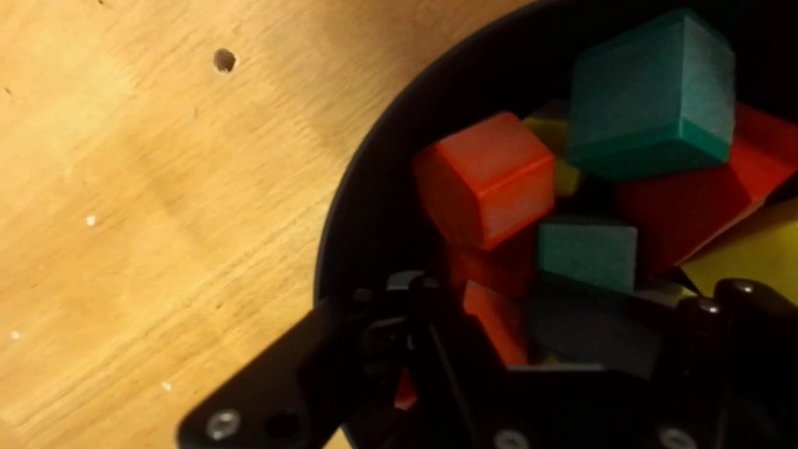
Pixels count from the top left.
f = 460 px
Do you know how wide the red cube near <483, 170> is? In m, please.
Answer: approximately 0.039 m
